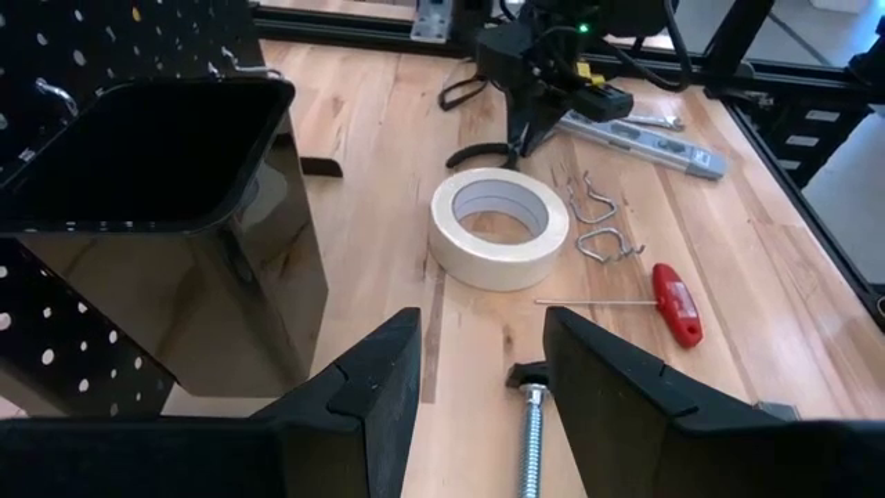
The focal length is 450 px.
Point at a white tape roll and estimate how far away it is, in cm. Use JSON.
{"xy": [495, 267], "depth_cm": 33.9}
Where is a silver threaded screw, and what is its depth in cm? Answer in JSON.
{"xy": [533, 430], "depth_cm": 27.6}
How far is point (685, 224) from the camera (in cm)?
43.9
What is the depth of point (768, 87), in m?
0.656
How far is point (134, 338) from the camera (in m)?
0.188
